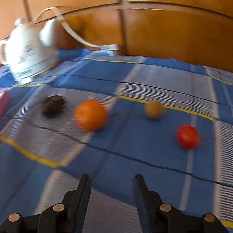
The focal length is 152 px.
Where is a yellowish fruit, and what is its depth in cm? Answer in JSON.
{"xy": [154, 109], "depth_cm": 19.6}
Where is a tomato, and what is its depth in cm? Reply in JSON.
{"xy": [188, 136], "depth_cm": 15.9}
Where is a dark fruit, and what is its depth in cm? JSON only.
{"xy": [53, 106], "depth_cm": 21.7}
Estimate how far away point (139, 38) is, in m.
0.365
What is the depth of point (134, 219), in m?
0.123
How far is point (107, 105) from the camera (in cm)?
23.6
